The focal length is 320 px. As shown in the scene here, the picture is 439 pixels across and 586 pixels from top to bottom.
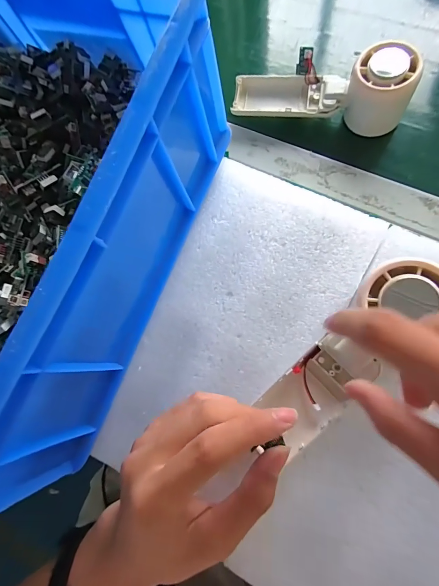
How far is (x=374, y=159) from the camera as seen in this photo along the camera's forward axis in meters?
0.31

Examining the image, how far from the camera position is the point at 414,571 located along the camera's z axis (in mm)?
198

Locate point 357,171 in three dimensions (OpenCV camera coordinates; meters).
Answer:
(0.132, -0.116, 0.301)

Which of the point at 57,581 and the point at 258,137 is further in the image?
the point at 258,137

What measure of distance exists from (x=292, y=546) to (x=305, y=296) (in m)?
0.17

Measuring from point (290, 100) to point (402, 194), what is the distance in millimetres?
147

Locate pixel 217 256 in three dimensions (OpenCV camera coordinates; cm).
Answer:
(-0.1, -3.1, 27.0)

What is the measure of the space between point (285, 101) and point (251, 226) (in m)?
0.15

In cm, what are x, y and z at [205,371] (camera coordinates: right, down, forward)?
(-1.1, 6.1, 24.6)

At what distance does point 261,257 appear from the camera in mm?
262

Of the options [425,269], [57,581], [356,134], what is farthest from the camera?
[356,134]

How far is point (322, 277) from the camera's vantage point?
25.0cm

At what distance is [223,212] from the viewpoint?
278 mm

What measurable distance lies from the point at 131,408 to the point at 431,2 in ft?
2.93

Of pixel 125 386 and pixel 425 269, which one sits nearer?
pixel 425 269

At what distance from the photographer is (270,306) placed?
9.89 inches

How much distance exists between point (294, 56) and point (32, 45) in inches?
31.95

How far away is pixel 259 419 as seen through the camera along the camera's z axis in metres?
0.16

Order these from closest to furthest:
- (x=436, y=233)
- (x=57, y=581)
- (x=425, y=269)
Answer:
(x=425, y=269) → (x=57, y=581) → (x=436, y=233)

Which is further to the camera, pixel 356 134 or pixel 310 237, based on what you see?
pixel 356 134

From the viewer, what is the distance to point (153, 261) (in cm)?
26.3

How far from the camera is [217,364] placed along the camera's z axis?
24.5 cm

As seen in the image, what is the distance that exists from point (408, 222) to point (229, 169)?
169mm
